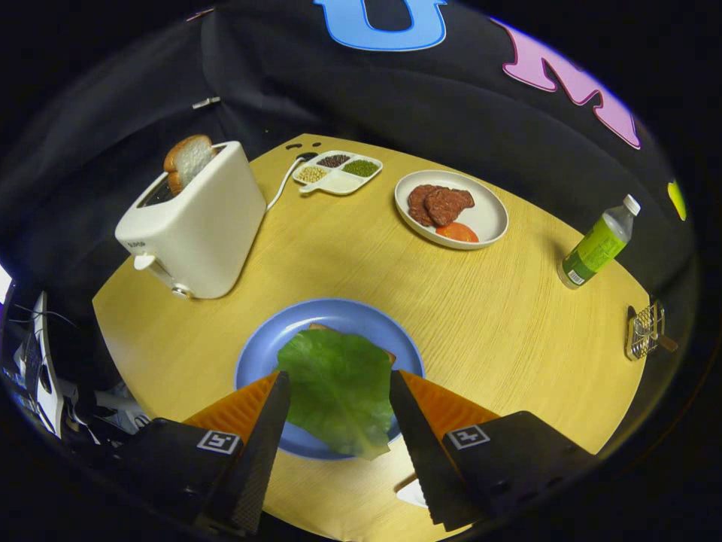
depth to the white toaster at (198, 226) - 9 inches.
the point at (482, 324) depth from viewpoint - 11 inches.
farther of the blue plate at (274, 335) and the point at (447, 272) - The point at (447, 272).
range to the white divided dish at (339, 172) - 18 inches.
